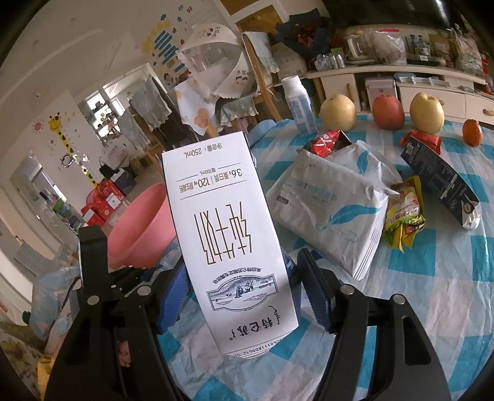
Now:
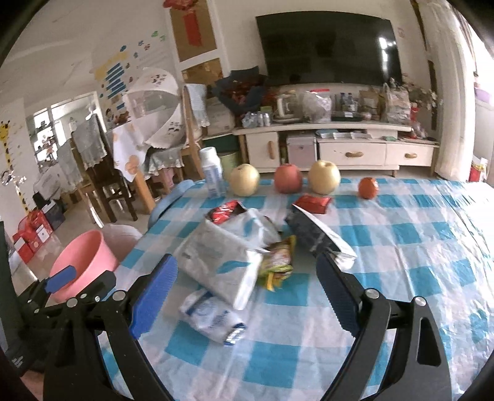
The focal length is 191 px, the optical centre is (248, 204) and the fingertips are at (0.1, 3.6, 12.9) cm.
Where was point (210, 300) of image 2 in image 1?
[319, 263]
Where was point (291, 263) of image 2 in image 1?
[422, 213]
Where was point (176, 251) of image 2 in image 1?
[267, 194]
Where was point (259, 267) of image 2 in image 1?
[385, 216]
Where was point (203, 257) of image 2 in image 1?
[307, 201]
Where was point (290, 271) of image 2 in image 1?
[422, 224]
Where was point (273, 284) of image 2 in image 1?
[402, 241]
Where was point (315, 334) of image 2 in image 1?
[439, 317]
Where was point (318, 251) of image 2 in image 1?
[451, 199]
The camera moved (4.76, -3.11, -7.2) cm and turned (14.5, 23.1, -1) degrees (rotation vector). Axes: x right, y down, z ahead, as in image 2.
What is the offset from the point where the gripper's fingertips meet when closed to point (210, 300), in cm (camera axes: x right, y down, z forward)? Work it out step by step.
In image 1: (319, 263)
Lens distortion: too large to triangulate
Depth by eye ≈ 22.6 cm
Right of the camera ≈ -5.0 cm
Down from the camera ≈ 12.7 cm
From the fingertips = (right, down, depth) - fingertips = (-5.0, 12.7, 22.6) - (0.1, 3.6, 12.9) = (-5.1, 9.1, 9.7) cm
Between the fingers? no
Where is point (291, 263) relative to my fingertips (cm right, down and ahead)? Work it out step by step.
In image 1: (422, 213)
Lens distortion: too large to triangulate
Depth by eye ≈ 24.6 cm
Right of the camera ≈ 5.8 cm
Down from the camera ≈ 8.1 cm
From the fingertips = (right, down, depth) - fingertips = (5.8, 8.1, 24.6) - (0.1, 3.6, 12.9) = (5.7, 4.5, 11.7) cm
Between the fingers? no
